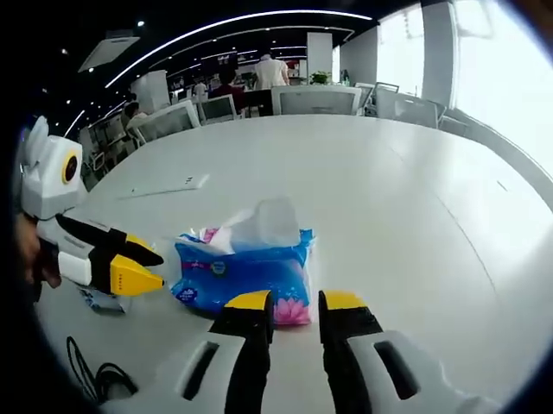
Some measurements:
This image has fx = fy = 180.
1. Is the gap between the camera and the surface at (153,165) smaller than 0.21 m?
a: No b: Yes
a
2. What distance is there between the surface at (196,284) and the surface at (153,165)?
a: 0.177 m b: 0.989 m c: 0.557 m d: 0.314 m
c
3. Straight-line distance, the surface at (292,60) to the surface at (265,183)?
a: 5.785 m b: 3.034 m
a
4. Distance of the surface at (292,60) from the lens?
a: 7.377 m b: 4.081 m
b
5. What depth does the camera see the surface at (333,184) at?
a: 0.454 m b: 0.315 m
b
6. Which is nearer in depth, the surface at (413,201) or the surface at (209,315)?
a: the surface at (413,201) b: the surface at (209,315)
b
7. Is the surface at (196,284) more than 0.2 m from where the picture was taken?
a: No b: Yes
a
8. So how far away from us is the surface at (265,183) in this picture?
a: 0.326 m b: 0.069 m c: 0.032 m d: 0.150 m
a
